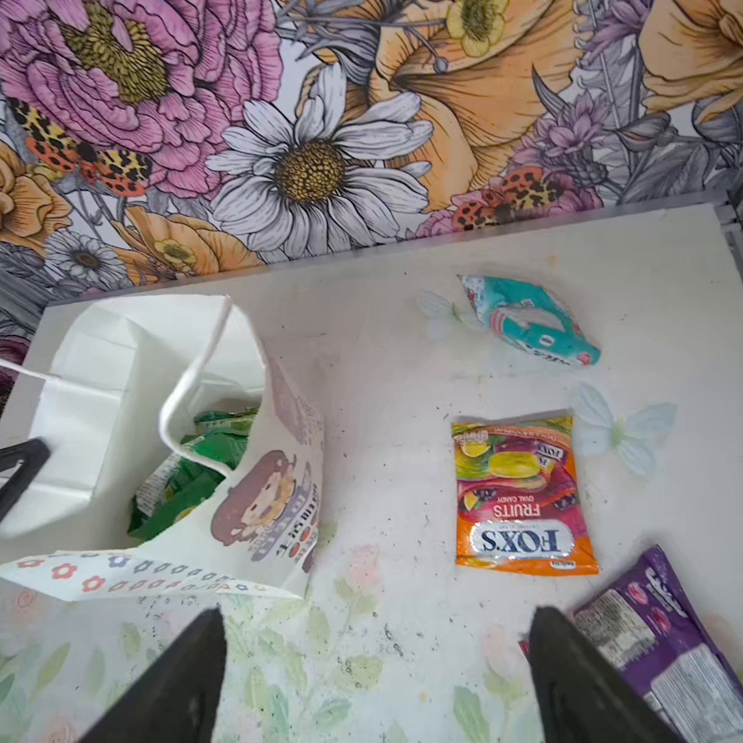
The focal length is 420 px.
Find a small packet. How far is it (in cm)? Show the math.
Pixel: (519, 524)
Edges: (457, 501), (577, 495)
Span in pixels = √((577 - 457)² + (501 - 495)²) = 120 px
Physical span ≈ 12.0 cm
Distance from the camera = focal length × physical span / span in pixels = 420 × 12.0 / 120 = 42.0 cm
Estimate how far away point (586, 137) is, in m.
0.510
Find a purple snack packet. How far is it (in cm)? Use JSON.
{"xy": [639, 623], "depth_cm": 36.1}
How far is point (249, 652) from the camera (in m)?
0.461
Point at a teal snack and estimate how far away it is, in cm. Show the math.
Pixel: (519, 311)
Edges: (465, 292), (586, 339)
Span in pixels = √((586 - 465)² + (339 - 292)²) = 130 px
Physical span ≈ 14.3 cm
Distance from the camera = focal length × physical span / span in pixels = 420 × 14.3 / 130 = 46.2 cm
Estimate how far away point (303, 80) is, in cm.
46.1
